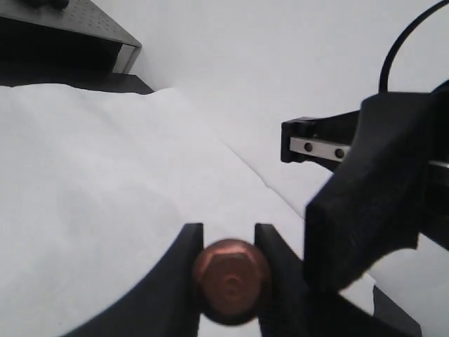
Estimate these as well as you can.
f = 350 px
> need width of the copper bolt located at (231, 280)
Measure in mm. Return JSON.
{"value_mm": 19}
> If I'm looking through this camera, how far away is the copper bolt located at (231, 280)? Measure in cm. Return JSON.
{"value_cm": 8.9}
